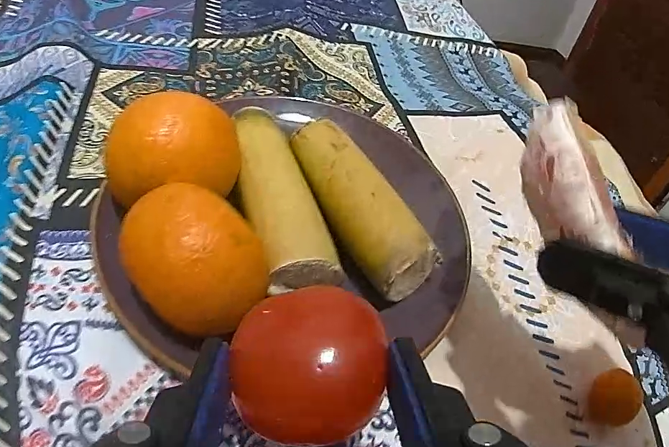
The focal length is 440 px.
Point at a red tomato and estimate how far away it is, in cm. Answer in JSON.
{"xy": [308, 352], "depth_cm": 10.9}
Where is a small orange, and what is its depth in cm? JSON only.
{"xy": [168, 134], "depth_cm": 17.8}
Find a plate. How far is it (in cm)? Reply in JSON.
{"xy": [424, 317], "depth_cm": 20.1}
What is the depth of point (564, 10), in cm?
170.7
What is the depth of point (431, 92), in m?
0.36
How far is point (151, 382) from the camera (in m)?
0.17
